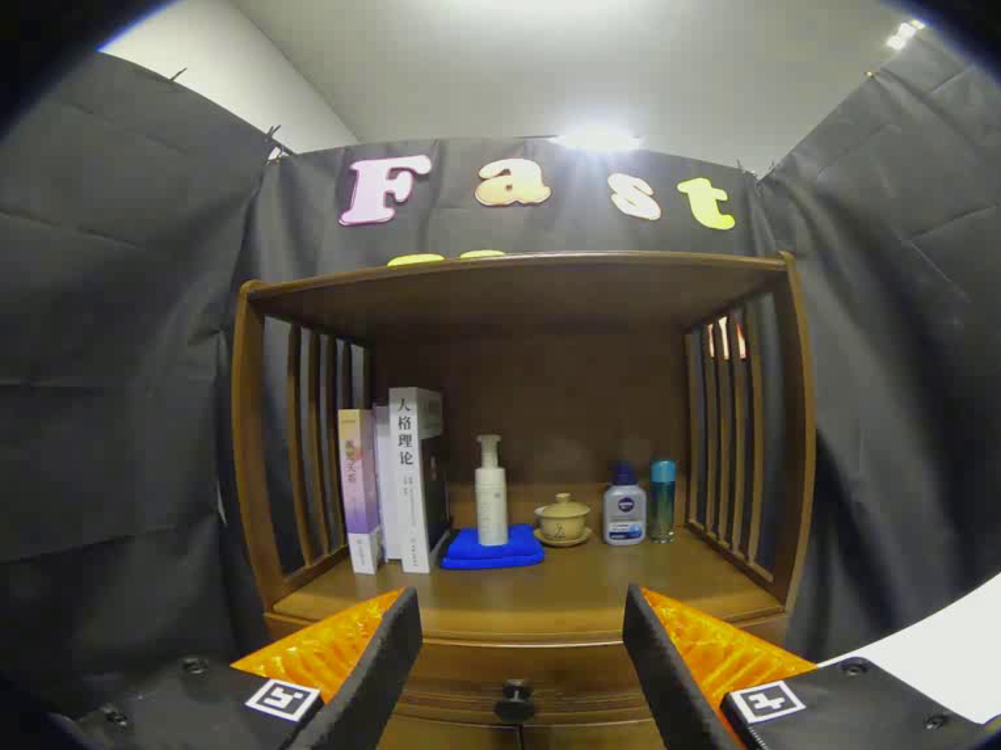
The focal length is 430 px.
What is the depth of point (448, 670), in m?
0.33
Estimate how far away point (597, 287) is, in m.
0.41
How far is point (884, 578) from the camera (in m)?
0.71
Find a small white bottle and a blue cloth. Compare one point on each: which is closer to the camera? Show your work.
Small white bottle: at (625, 497), depth ≈ 58.8 cm
Blue cloth: at (467, 553), depth ≈ 52.1 cm
Depths: 52.1 < 58.8
Answer: blue cloth
